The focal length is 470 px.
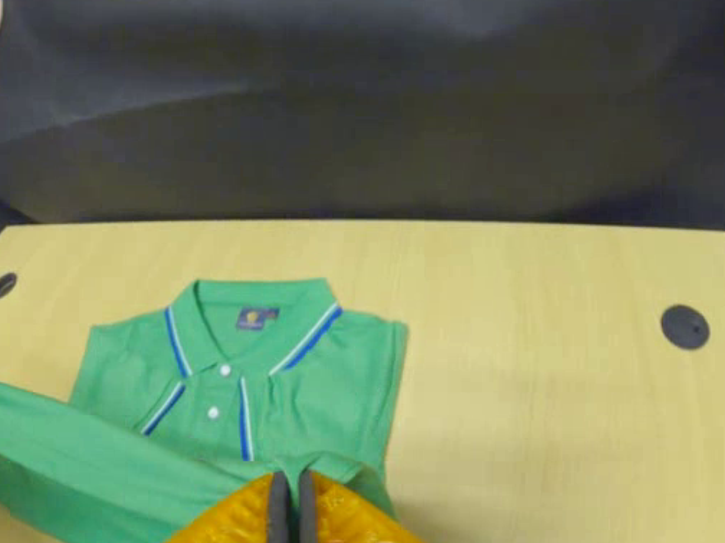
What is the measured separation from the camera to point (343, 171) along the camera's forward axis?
0.498 m

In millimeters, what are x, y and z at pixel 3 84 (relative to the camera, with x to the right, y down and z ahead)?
(-459, -291, 427)

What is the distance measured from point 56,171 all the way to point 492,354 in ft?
2.034

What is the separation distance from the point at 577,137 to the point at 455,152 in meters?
0.128

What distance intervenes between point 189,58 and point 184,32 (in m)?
0.034

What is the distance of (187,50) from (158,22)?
0.159 feet

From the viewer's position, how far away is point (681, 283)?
16.22 inches

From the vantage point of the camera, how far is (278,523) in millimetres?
101

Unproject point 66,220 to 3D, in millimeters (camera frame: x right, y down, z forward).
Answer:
(-470, -97, 631)

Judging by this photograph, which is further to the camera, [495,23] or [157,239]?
[157,239]

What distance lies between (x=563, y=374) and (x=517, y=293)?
0.106 meters

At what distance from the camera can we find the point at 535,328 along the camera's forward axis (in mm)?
405

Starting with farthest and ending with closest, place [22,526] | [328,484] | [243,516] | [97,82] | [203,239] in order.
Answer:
[203,239] > [97,82] > [22,526] > [328,484] > [243,516]

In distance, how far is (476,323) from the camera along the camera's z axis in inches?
16.45

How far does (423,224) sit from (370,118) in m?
0.156

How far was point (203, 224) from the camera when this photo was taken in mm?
584

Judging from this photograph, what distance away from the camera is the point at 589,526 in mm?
261

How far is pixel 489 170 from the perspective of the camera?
46.0 cm

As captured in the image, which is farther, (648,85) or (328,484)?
(648,85)

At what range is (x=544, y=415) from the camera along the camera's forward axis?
13.34 inches

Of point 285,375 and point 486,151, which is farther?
point 486,151

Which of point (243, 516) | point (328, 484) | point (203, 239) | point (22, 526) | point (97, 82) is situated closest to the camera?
point (243, 516)

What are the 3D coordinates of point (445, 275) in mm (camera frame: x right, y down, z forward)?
(85, 4, 468)
